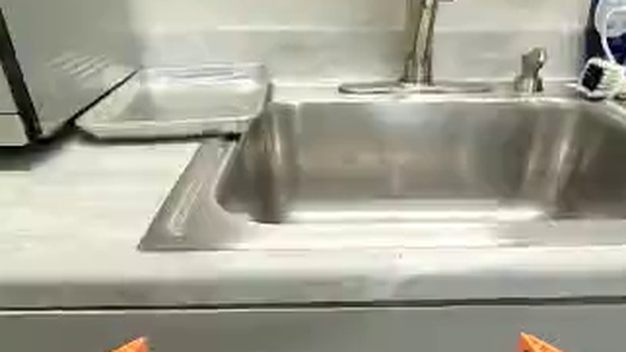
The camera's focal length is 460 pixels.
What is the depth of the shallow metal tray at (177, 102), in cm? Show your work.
Physical size ≈ 24.4 cm
Edge pixels: (95, 106), (266, 98)
Apparent size = √((266 − 95)² + (106 − 98)²) = 171 px
Depth = focal length × physical size ÷ apparent size = 460 × 24.4 ÷ 171 = 65.6 cm
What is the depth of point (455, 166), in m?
0.798
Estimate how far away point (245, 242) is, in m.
0.394
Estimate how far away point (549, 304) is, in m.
0.387
